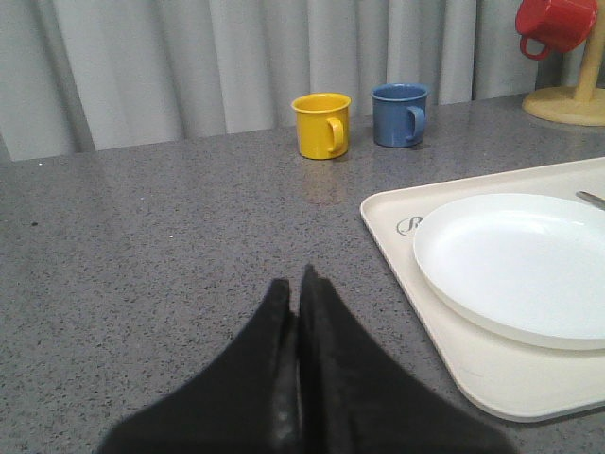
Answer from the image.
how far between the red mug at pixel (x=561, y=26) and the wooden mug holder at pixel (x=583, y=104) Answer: About 13.5 centimeters.
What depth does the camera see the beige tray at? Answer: About 28.6 centimeters.
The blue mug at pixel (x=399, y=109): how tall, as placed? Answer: About 6.6 centimeters.
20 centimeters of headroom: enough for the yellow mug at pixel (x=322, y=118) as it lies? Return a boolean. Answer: True
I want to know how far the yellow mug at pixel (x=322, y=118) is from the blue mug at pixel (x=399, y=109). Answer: About 10.0 centimeters.
